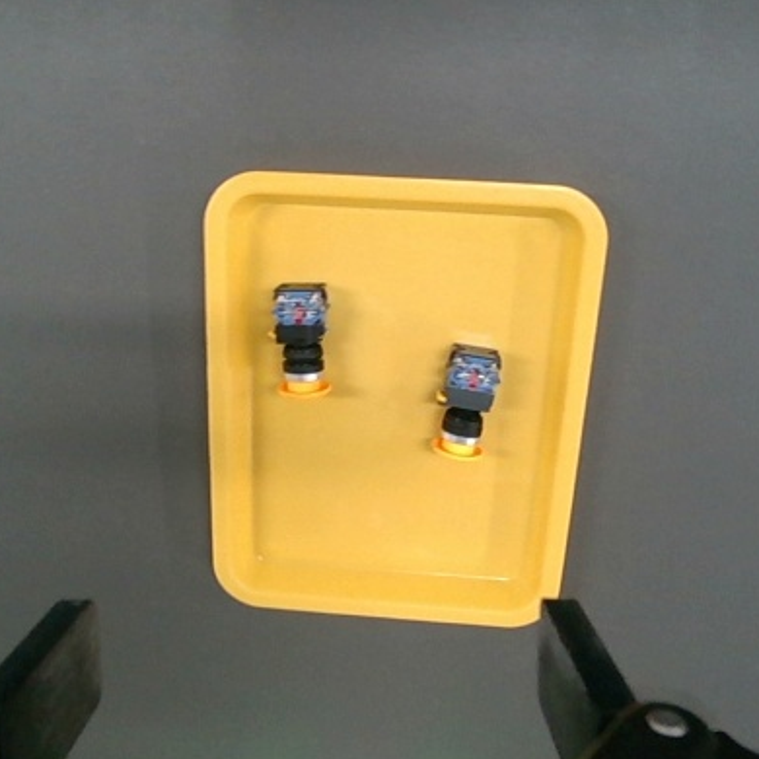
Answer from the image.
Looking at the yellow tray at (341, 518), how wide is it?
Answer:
26 cm
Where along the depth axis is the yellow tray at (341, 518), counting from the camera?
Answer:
59 cm
